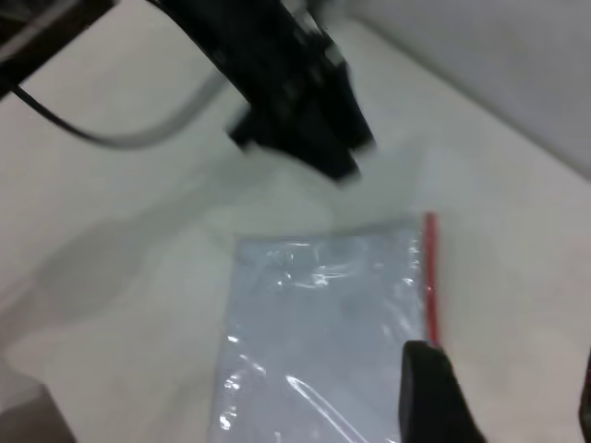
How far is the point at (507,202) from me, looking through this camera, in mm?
Somewhere near 586 millimeters.
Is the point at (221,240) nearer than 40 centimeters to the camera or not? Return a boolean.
False
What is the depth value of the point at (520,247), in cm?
Approximately 56.5 centimeters.
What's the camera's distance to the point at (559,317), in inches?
Approximately 20.9 inches.
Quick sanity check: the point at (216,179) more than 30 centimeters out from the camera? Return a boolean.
True
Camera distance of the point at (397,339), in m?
It's about 0.563 meters away.
